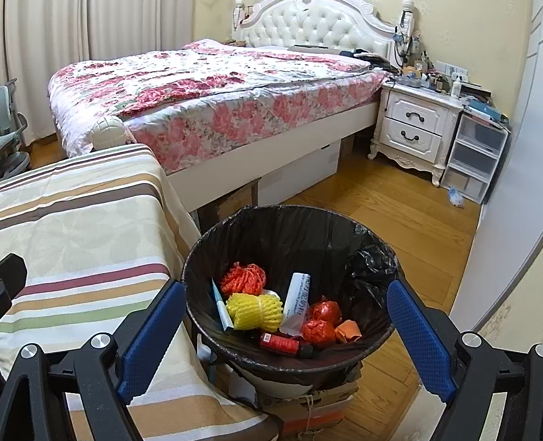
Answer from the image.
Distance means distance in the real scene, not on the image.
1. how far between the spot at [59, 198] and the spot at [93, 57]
Roughly 277cm in a straight line.
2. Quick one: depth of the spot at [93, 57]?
Estimated at 205cm.
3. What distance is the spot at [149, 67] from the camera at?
The spot at [149, 67] sits about 134cm away.
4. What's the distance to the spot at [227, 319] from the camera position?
Roughly 33cm.
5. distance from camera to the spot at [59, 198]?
The spot at [59, 198] sits about 32cm away.
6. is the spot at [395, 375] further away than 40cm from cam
yes
